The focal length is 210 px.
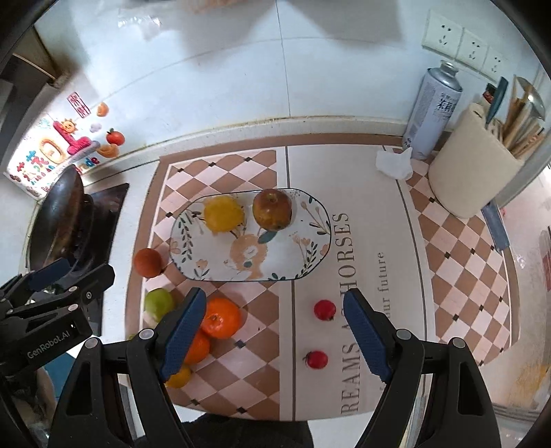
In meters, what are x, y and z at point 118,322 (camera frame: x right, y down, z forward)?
(-0.330, 0.188, 0.335)

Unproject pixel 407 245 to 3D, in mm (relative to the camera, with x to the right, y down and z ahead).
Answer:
(241, 20, 329)

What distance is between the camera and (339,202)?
378 mm

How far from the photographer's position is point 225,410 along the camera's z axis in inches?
10.17

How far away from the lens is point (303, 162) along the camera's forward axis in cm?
42.3

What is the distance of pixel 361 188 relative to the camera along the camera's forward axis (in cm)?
38.4

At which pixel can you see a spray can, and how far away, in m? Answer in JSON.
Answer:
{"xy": [432, 114], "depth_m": 0.277}

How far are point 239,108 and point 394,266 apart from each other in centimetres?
43.4

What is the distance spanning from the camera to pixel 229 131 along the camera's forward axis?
0.44m

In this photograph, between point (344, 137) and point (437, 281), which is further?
point (344, 137)

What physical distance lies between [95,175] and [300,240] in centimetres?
68.4

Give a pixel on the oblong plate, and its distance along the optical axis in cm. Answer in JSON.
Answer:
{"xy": [310, 238], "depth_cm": 34.7}

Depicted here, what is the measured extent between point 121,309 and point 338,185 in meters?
0.52

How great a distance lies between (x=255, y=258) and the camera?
34.8 cm

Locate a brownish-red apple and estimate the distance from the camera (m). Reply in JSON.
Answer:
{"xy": [272, 209], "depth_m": 0.316}

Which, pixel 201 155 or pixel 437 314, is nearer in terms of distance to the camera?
pixel 437 314

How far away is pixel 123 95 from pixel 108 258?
1.241 feet

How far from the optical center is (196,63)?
0.28 meters

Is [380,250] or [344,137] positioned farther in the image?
[344,137]

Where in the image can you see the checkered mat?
(465, 262)

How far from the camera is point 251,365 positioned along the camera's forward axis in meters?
0.29

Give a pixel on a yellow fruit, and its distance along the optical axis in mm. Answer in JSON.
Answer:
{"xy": [224, 213], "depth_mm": 326}
